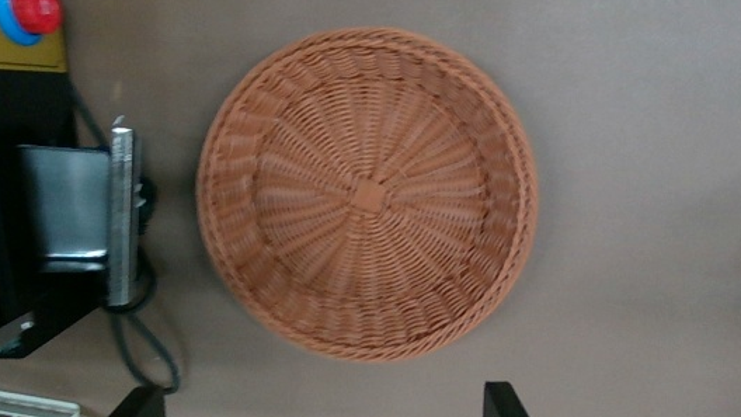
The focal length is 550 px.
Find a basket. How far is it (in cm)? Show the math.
Location: (368, 195)
Endpoints: (197, 194), (536, 194)
Span in pixels = 536 - 197 = 339 px
True span: about 29.0 cm
Depth = focal length * true span / span in pixels = 550 * 29.0 / 339 = 47.1 cm
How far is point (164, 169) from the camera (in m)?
0.522
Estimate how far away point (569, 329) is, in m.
0.546
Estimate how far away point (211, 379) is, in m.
0.571
